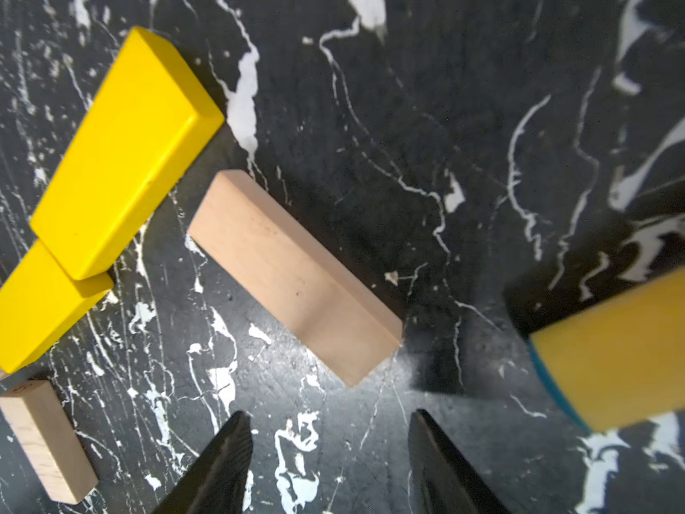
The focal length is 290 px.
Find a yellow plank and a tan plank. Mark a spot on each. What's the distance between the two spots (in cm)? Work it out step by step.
Yellow plank: at (655, 352), depth ≈ 6.2 cm
Tan plank: at (241, 227), depth ≈ 9.0 cm
Difference across the image ≈ 10.2 cm
Depth difference = 9.0 - 6.2 = 2.8 cm
Total distance = sqrt(difference across the image^2 + depth difference^2) = sqrt(10.2^2 + 2.8^2) = 10.6 cm
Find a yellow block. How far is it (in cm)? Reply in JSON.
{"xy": [153, 118], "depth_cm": 8.8}
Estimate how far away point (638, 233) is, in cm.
7.6
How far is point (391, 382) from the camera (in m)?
0.109
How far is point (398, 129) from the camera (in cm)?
8.5
